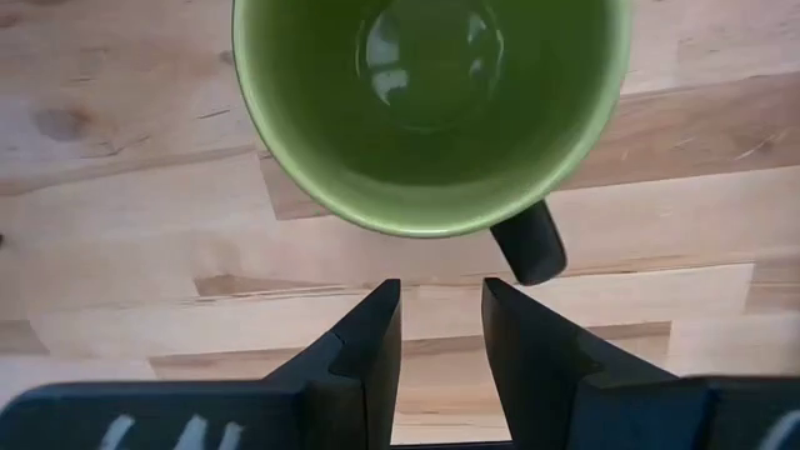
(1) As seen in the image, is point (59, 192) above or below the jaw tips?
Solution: above
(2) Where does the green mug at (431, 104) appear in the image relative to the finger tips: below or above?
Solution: above
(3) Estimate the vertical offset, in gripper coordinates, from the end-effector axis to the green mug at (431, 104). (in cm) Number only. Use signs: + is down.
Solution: -4
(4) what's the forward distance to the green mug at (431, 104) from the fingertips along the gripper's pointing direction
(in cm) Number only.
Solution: 10
